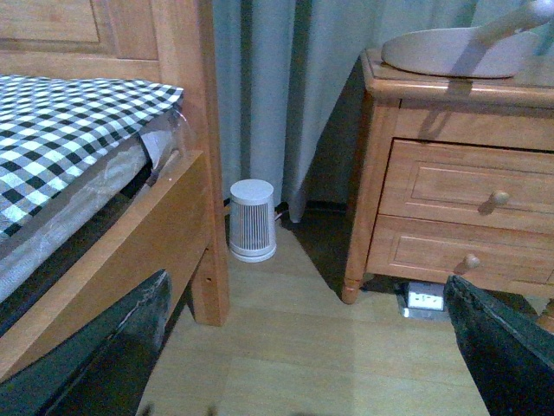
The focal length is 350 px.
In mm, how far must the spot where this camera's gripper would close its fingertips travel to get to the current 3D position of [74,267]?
255

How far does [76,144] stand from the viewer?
0.29 m

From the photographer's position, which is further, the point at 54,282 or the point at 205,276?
the point at 205,276

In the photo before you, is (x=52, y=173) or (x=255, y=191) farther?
(x=255, y=191)

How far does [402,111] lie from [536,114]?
0.603ft

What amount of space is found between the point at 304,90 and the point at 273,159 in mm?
193

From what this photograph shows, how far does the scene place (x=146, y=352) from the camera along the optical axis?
0.277 feet

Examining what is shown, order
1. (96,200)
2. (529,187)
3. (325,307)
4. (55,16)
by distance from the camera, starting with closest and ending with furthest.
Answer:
1. (96,200)
2. (55,16)
3. (529,187)
4. (325,307)

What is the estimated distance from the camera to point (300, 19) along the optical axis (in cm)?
79.1

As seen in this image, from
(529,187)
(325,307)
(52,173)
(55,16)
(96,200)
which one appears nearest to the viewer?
(52,173)

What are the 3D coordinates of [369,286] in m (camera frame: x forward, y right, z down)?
(0.865, 0.233, 0.185)

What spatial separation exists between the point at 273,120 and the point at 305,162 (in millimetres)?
153

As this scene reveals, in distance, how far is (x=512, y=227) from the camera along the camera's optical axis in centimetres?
59.3

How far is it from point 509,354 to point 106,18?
53.0cm

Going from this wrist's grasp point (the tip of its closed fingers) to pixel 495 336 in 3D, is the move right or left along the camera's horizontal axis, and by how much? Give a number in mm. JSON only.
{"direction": "right", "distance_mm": 42}

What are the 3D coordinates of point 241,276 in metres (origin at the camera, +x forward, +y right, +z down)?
(0.893, -0.091, 0.164)

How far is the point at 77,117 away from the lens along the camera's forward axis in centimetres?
31.7

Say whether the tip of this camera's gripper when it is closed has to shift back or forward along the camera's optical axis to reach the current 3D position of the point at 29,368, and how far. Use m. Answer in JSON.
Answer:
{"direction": "back", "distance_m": 0.037}

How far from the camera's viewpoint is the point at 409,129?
1.789ft

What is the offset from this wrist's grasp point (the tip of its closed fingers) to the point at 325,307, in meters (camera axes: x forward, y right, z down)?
(0.710, 0.106, 0.201)

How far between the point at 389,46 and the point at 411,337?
0.58 meters

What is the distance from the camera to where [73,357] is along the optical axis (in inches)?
2.69

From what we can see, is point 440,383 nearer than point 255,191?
Yes

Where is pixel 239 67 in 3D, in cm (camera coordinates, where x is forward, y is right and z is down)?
(85.1, -9.1, -35.9)

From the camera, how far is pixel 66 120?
0.30 metres

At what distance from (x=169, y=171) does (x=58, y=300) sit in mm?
222

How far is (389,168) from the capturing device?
588 millimetres
